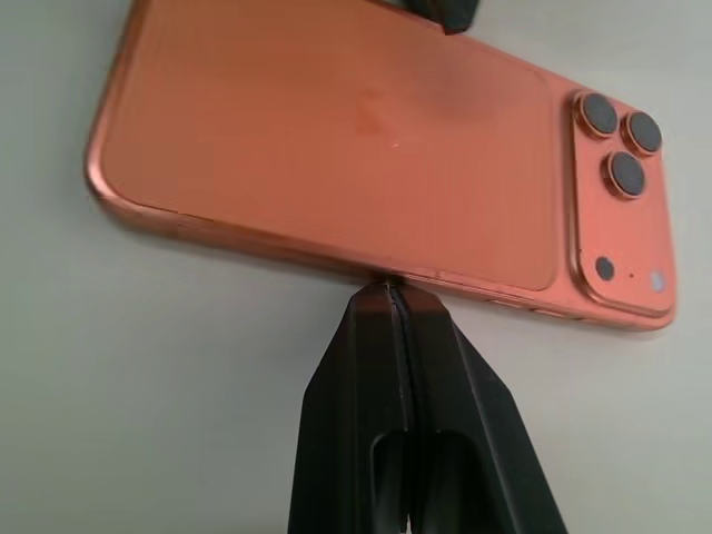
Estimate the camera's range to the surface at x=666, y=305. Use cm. roughly 12.5 cm
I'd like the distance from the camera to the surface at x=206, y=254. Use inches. roughly 3.6 in
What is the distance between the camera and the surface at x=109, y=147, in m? roughly 0.081 m
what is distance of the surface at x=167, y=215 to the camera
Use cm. roughly 8.3 cm
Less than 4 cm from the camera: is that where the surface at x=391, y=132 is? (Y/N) N
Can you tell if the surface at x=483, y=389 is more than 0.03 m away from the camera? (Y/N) Y
